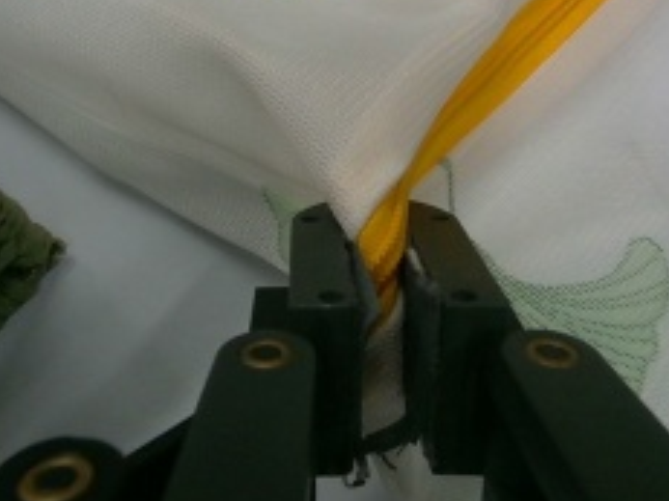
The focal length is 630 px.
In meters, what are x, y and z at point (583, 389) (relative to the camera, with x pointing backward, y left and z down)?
(-0.065, -0.025, 0.014)

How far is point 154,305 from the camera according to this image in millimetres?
124

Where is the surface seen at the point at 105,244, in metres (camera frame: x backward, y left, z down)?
(-0.130, 0.048, -0.001)

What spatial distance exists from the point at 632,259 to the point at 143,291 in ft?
0.327

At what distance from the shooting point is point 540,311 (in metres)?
0.113

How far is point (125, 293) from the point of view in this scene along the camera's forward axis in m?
0.124

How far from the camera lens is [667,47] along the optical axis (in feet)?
0.501

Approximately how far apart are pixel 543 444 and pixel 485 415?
0.060 ft

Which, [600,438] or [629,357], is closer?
[600,438]

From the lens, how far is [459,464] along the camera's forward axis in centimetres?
8.0

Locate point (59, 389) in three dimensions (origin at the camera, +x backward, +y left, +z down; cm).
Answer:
(-11.5, 5.0, 2.5)

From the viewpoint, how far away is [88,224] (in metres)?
0.132

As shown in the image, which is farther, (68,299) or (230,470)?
(68,299)

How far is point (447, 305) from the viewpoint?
0.077 meters

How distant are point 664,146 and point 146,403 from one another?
0.122 meters

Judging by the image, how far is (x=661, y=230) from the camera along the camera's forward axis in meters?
0.132

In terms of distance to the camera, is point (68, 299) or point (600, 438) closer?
point (600, 438)

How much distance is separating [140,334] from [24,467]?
0.061m

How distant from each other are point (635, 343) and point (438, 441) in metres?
0.062

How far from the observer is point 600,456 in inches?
2.23
